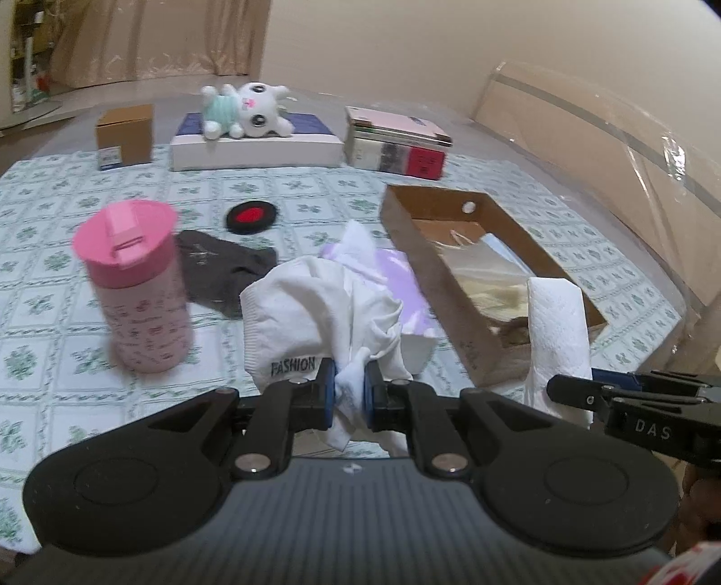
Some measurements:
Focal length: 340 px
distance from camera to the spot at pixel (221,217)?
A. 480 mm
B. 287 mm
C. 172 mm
A. 480 mm
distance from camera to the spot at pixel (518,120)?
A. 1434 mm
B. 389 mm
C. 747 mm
A. 1434 mm
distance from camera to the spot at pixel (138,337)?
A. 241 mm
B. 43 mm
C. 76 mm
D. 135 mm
A. 241 mm
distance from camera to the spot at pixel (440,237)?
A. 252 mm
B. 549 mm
B. 549 mm
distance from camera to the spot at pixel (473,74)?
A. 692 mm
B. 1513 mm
B. 1513 mm
